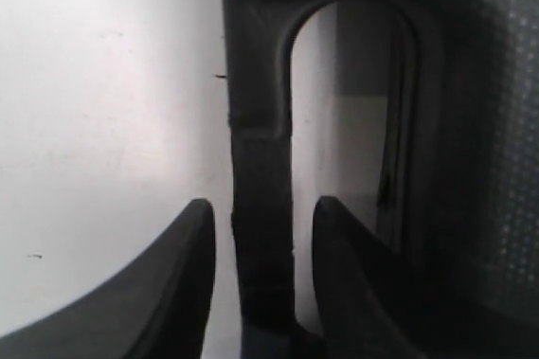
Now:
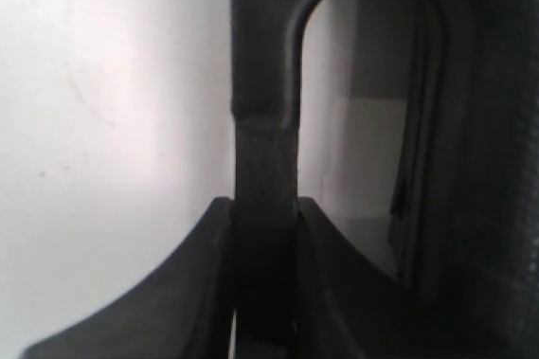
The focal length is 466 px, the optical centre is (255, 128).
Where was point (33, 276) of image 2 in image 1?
out of view
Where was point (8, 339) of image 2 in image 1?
out of view
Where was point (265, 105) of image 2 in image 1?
moved
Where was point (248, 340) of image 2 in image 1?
moved
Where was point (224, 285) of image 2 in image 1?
on the gripper
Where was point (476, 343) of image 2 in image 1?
on the gripper
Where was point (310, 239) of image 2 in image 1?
on the gripper
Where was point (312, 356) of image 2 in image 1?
on the gripper
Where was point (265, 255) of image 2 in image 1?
moved
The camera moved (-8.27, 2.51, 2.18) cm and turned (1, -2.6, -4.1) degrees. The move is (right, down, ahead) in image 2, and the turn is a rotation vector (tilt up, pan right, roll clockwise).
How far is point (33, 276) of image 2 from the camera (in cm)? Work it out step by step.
Match in image 1: out of view, so can't triangulate
Estimated depth ≈ 16.2 cm
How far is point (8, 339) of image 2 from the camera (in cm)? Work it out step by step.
Match in image 1: out of view, so can't triangulate
Estimated depth ≈ 17.2 cm
